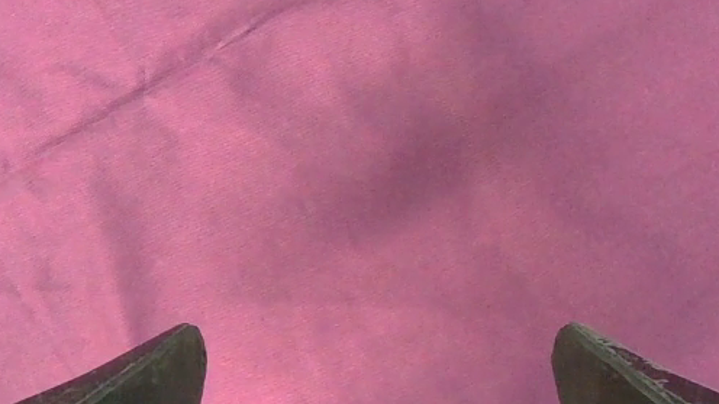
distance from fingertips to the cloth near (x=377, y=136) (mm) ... 121
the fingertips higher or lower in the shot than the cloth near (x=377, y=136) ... lower
